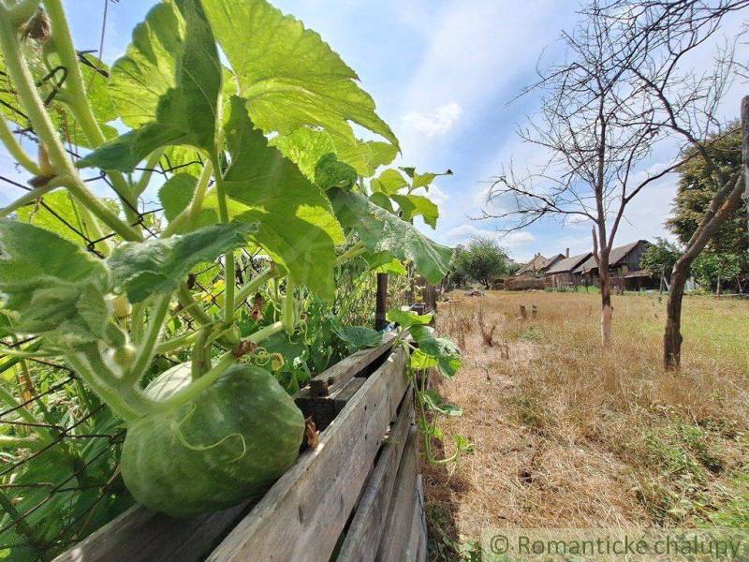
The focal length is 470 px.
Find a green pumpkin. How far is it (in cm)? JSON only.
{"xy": [212, 443], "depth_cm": 56.8}
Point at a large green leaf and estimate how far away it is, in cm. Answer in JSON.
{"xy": [280, 205], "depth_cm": 59.9}
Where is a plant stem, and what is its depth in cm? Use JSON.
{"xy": [228, 254], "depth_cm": 57.8}
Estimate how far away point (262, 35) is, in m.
0.606
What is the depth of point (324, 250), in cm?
66.2
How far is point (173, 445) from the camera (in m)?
0.554
